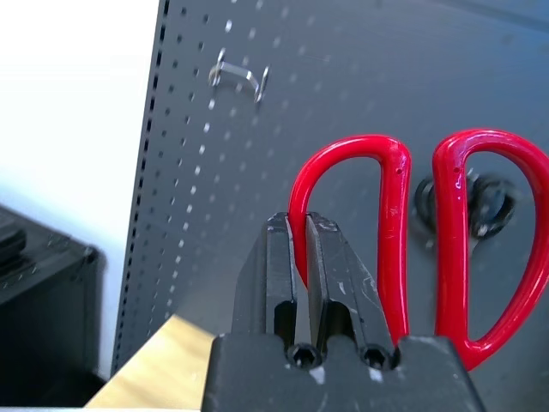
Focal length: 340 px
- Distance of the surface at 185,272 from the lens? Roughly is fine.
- The picture puts the surface at 185,272 at a depth of 40 cm.
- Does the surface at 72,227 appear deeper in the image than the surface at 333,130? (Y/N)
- Y
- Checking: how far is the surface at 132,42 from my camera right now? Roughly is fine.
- Seen from the camera, the surface at 132,42 lies at a depth of 38 cm.
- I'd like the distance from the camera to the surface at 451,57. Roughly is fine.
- The surface at 451,57 has a depth from the camera of 26 cm.
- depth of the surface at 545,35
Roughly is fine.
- In camera coordinates, the surface at 545,35 has a depth of 24 cm.
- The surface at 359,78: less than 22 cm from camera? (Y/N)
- N
